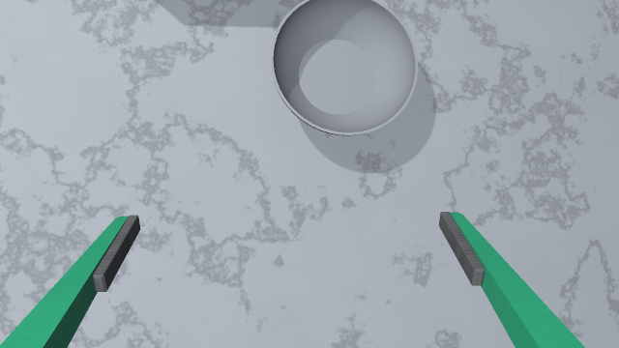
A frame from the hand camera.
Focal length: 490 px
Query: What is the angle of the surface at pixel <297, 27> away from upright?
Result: Roughly 33 degrees
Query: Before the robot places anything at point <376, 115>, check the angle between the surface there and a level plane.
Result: Roughly 53 degrees
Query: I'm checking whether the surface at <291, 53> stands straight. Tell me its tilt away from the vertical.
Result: Roughly 43 degrees
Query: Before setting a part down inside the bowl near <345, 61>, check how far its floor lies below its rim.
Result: Roughly 2.6 cm
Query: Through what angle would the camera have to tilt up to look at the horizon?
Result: Roughly 80 degrees
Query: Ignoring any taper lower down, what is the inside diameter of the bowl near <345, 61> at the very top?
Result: Roughly 8.1 cm
